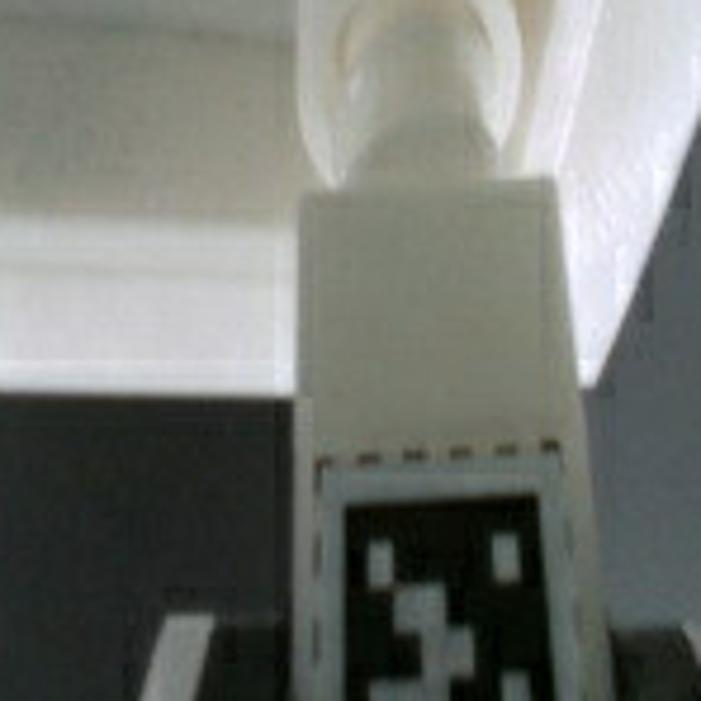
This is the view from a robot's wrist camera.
Range to the point at [139, 82]?
[a] 13 centimeters
[b] 6 centimeters
[c] 3 centimeters
[d] 1 centimeter
Answer: [a]
What's the distance from my viewpoint to the point at [570, 78]?
[a] 20 centimeters
[b] 6 centimeters
[c] 11 centimeters
[d] 3 centimeters
Answer: [c]
Find the depth of the point at [447, 21].
[a] 3 centimeters
[b] 16 centimeters
[c] 5 centimeters
[d] 9 centimeters
Answer: [d]
Guess how far the point at [386, 144] is from the lens.
[a] 15 centimeters
[b] 27 centimeters
[c] 8 centimeters
Answer: [c]
In this picture, how far from the camera is the point at [68, 305]?
[a] 3 centimeters
[b] 1 centimeter
[c] 13 centimeters
[d] 6 centimeters
Answer: [c]
Work out how far the point at [613, 404] is from the point at [447, 21].
[a] 30 centimeters
[b] 14 centimeters
Answer: [b]
the point at [73, 608] vs the point at [613, 404], which is further away
[a] the point at [73, 608]
[b] the point at [613, 404]
Answer: [a]
